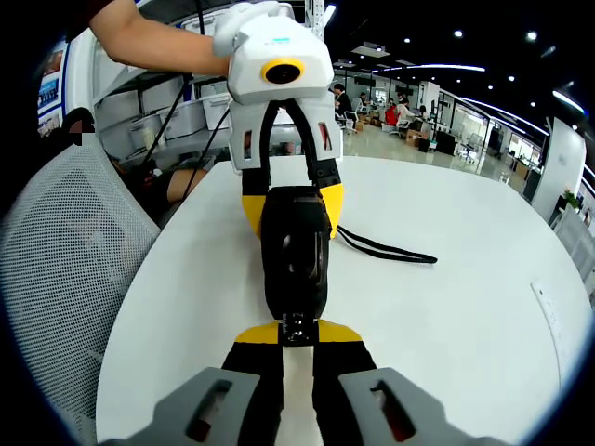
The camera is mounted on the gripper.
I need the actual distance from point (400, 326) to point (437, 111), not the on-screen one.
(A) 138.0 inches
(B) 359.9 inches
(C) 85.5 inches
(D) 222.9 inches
D
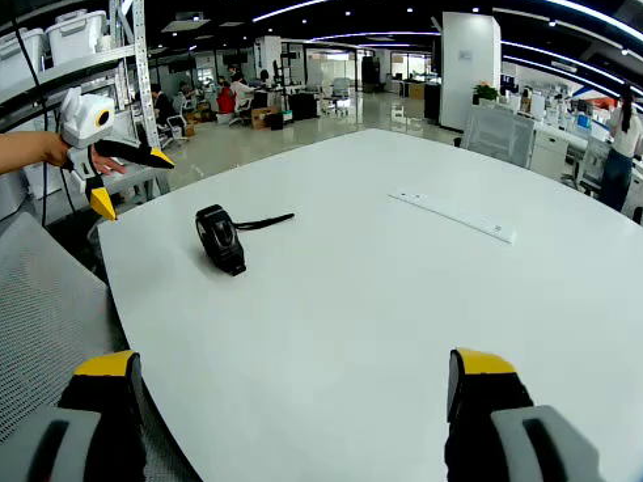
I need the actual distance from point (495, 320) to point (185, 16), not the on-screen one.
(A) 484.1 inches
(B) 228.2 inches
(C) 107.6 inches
B
